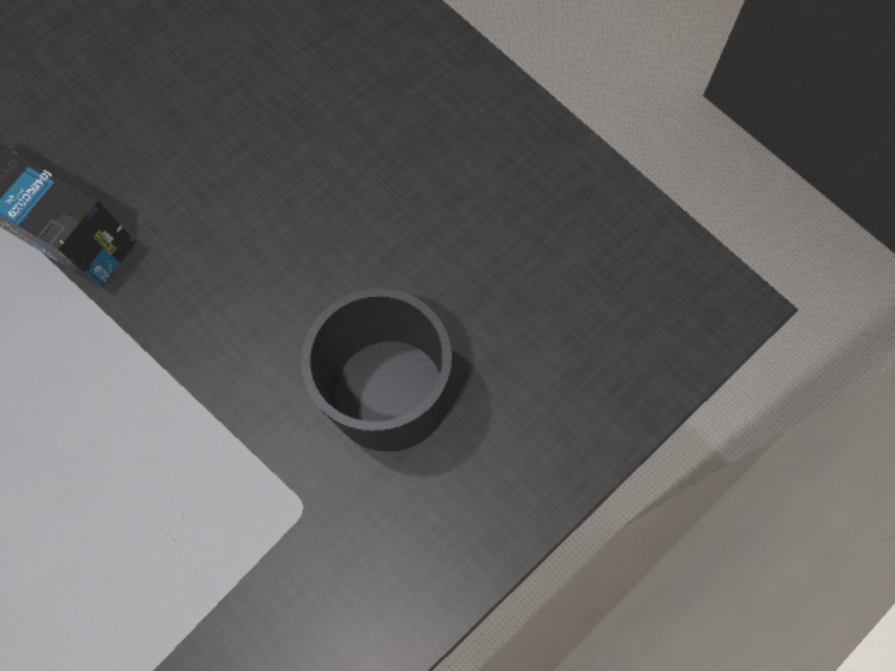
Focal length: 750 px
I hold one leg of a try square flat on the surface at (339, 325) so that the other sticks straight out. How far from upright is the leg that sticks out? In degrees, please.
88
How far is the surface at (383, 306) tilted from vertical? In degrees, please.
2
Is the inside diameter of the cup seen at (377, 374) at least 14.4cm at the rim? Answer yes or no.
no
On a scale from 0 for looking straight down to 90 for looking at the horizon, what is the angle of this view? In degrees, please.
21
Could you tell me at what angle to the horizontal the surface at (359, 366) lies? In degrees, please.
1
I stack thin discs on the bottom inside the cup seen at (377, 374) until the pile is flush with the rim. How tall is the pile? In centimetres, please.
6.1
